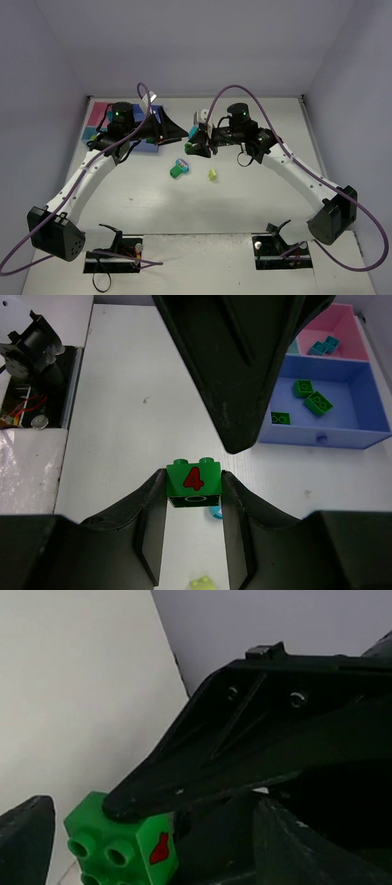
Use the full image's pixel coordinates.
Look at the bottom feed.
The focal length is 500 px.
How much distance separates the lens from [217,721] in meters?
0.196

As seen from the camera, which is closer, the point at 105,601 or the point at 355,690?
the point at 355,690

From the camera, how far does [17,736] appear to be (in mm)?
492

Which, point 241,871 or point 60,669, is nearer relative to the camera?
point 241,871

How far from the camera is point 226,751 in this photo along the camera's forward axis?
0.174 meters

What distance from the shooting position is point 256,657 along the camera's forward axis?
0.205 metres

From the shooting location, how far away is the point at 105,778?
0.614 metres

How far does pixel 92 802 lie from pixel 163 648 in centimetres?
62.4

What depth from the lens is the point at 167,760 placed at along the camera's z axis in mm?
179

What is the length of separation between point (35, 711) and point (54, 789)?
0.279ft

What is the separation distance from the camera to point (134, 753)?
0.675m

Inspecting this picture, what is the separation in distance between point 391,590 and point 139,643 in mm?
349

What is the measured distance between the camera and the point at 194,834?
0.656ft

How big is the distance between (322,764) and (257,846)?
0.040 metres

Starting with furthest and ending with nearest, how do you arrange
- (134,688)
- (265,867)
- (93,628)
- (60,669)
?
(134,688) > (93,628) > (60,669) > (265,867)

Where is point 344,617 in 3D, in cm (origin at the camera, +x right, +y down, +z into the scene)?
(21.2, -17.0, 73.3)

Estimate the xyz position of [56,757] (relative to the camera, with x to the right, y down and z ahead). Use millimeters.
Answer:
(-153, 23, 539)
